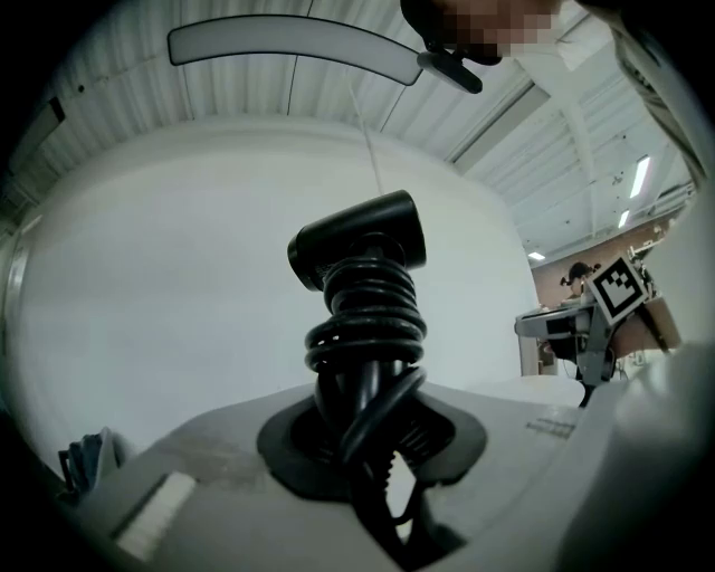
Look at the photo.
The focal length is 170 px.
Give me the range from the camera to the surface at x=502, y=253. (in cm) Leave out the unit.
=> 120.5
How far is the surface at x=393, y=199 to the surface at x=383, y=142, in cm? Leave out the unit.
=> 135.3
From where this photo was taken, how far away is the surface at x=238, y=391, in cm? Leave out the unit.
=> 43.1
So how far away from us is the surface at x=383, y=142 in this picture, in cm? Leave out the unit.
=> 101.3
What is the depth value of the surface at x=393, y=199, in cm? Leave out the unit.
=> 12.3
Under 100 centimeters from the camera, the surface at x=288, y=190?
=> Yes.
